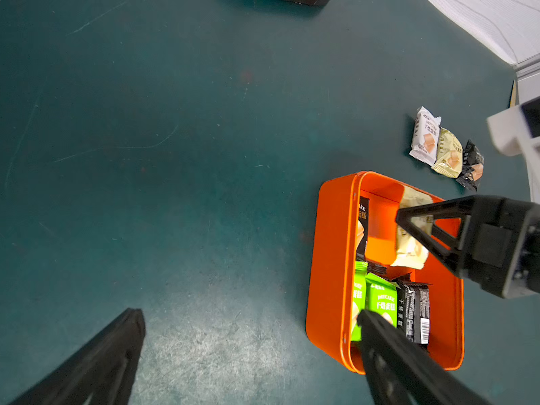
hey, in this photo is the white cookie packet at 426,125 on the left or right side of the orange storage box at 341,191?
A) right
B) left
A
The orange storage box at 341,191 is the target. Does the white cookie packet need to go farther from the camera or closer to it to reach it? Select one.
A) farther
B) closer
B
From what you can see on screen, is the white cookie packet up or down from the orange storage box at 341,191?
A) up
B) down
A
